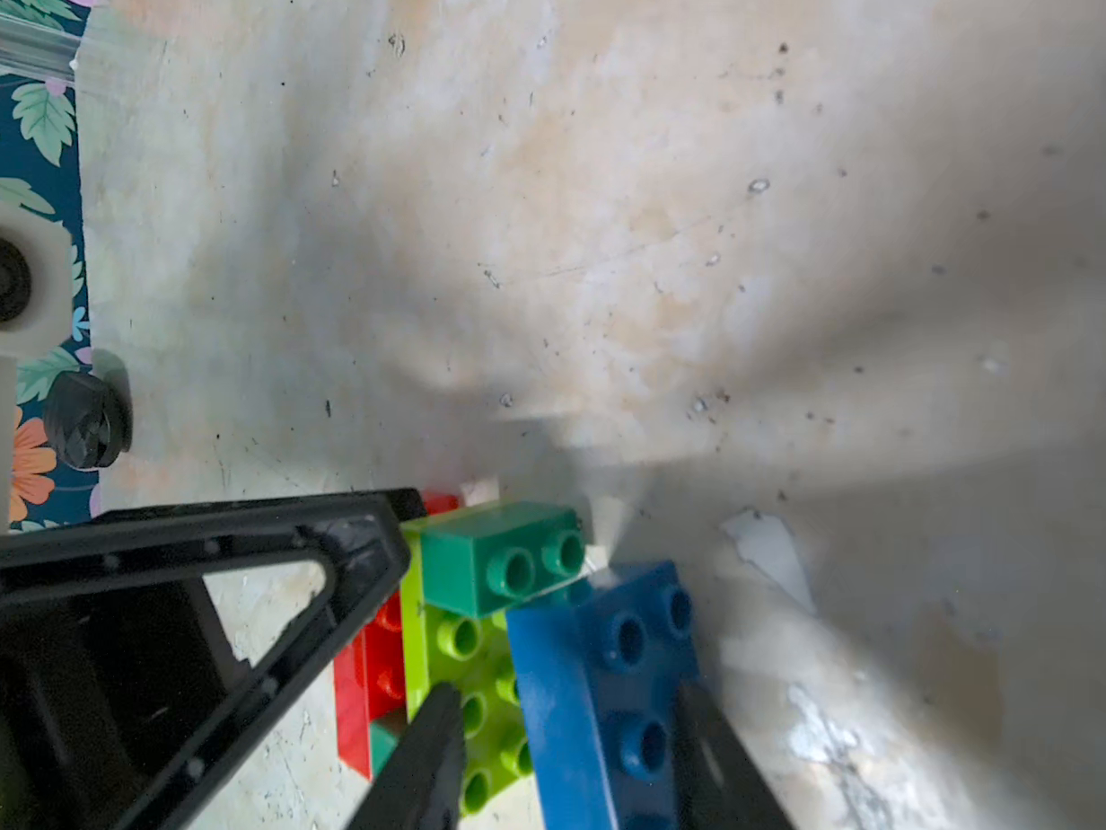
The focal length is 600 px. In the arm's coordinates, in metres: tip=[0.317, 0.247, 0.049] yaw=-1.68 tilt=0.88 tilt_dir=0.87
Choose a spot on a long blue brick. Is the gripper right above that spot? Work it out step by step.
Long blue brick: at (601, 712)
Going straight down, the gripper lands at: (582, 698)
Error right in the image: about 0.003 m
Error up in the image: about -0.002 m
Image right, in the arm's axes = (cos(yaw), sin(yaw)) = (cos(-1.68), sin(-1.68)) = (-0.109, -0.994)
Image up, in the arm's axes = (-sin(yaw), cos(yaw)) = (0.994, -0.109)
Move = error right * image right + error up * image up = 0.003 * (-0.109, -0.994) + (-0.002) * (0.994, -0.109) = (-0.002, -0.003) m
Goal = tip + move = (0.317, 0.247) + (-0.002, -0.003) = (0.315, 0.244) m
Distance to move = sqrt((-0.002)^2 + (-0.003)^2) = 0.004 m
Lined up (within 0.02 m)? 0.004 < 0.02, so yes
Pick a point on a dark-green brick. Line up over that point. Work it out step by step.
Dark-green brick: at (498, 560)
Going straight down, the gripper lands at: (582, 698)
Error right in the image: about -0.026 m
Error up in the image: about 0.014 m
Image right, in the arm's axes = (cos(yaw), sin(yaw)) = (cos(-1.68), sin(-1.68)) = (-0.109, -0.994)
Image up, in the arm's axes = (-sin(yaw), cos(yaw)) = (0.994, -0.109)
Move = error right * image right + error up * image up = -0.026 * (-0.109, -0.994) + 0.014 * (0.994, -0.109) = (0.017, 0.024) m
Goal = tip + move = (0.317, 0.247) + (0.017, 0.024) = (0.334, 0.271) m
Distance to move = sqrt(0.017^2 + 0.024^2) = 0.029 m
Lined up before moving (within 0.02 m)? 0.029 >= 0.02, so no
